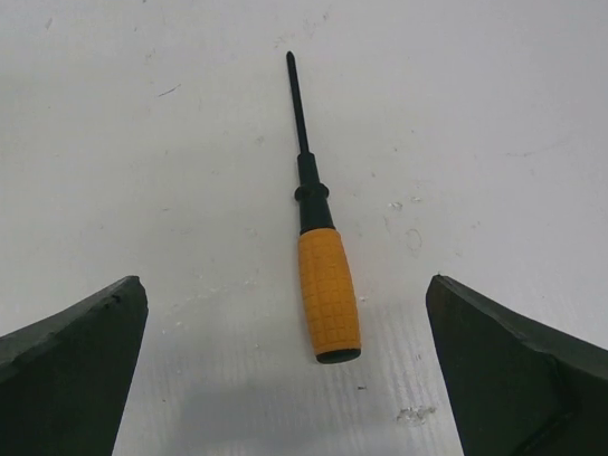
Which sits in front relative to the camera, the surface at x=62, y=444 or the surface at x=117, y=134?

surface at x=62, y=444

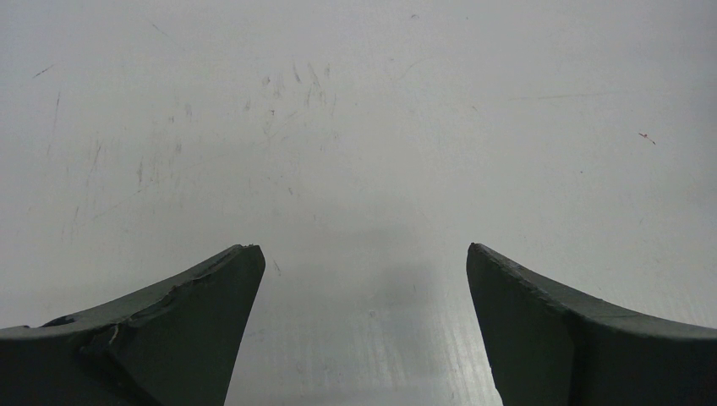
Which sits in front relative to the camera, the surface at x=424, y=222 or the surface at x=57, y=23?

surface at x=424, y=222

